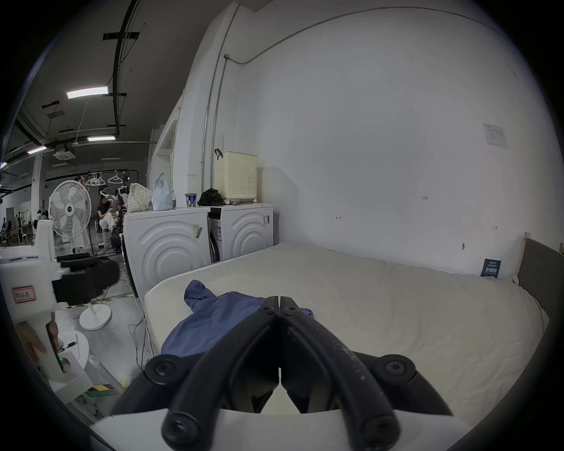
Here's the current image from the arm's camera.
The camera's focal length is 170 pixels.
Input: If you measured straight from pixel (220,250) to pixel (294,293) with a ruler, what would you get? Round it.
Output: Approximately 73 cm.
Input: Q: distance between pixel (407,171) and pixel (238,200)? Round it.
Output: Approximately 141 cm.
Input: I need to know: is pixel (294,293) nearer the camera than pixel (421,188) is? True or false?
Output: True.
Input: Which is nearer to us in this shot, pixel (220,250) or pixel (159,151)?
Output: Pixel (220,250).
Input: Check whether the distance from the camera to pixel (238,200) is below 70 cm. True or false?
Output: False.
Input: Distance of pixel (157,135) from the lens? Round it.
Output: Approximately 548 cm.
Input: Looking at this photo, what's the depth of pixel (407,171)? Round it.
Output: Approximately 87 cm.
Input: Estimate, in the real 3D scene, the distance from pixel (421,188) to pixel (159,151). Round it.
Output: Approximately 529 cm.
